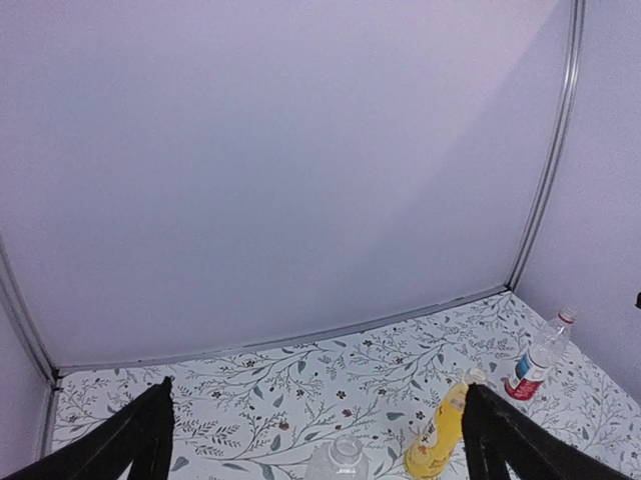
**Question:** Tell me the depth offset from point (153, 207) to point (551, 94). (Unit: millimeters) No need to be exact. Number only.
**Answer:** 197

**Question:** What is the distance between point (551, 94) and point (153, 207), measured point to point? (Unit: millimeters) No need to be exact. Number only.
**Answer:** 898

**Question:** i need the depth for point (77, 222)
(Unit: millimeters) No need to be exact. Number only.
**Answer:** 424

**Question:** Quick one: depth of point (578, 81)? (Unit: millimeters) No need to be exact. Number only.
**Answer:** 633

**Question:** Which one is farther, camera-wise: point (298, 154) or point (162, 439)?
**Answer:** point (298, 154)

**Question:** What distance is point (95, 38) from the camera at? (Unit: millimeters) No need to be exact. Number only.
**Answer:** 327

**Question:** Please determine how far apart point (298, 154) and point (77, 222) are. (Unit: millimeters) No need to be exact. Number only.
**Answer:** 357

